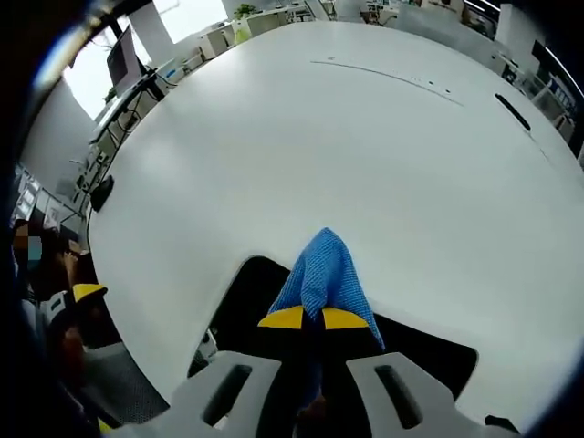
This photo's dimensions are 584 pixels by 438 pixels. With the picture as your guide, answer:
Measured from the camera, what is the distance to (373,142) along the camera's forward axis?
17.9cm

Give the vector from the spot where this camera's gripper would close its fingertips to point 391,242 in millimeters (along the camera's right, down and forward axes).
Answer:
(60, -38, 12)

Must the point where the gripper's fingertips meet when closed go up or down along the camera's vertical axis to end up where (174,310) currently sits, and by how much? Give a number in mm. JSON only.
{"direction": "down", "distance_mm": 35}

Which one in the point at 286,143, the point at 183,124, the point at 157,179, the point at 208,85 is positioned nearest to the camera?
the point at 286,143

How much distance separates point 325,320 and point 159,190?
0.26m

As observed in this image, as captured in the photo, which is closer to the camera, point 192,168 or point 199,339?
point 199,339

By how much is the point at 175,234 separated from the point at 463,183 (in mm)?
315

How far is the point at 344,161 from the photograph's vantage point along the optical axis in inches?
6.90

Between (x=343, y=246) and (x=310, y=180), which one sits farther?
(x=310, y=180)

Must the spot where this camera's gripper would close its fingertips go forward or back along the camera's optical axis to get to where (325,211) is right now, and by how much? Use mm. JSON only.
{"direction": "forward", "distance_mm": 31}

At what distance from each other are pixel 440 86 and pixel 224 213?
410mm

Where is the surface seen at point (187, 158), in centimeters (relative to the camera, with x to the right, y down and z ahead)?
(-15.8, -8.7, 22.2)

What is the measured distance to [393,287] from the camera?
126 mm

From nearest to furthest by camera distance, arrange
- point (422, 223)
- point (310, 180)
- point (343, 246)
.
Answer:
point (343, 246) < point (422, 223) < point (310, 180)

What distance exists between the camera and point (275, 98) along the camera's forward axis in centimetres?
23.8

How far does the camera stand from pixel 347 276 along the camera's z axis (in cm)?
10.9

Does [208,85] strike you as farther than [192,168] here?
Yes

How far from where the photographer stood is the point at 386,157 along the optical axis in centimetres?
17.0

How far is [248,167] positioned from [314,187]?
0.08 meters

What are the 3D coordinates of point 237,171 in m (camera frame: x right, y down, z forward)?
(-0.068, -0.053, 0.193)

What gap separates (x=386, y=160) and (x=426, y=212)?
6.4 centimetres

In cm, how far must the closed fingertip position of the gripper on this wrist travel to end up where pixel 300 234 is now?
5.3

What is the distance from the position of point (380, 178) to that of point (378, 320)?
121 mm

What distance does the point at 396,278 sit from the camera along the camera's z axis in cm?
12.9

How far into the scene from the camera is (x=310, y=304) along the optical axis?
0.10m

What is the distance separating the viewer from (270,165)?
18.7cm

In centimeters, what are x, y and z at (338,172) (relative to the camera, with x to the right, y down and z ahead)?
(3.5, -4.4, 17.1)
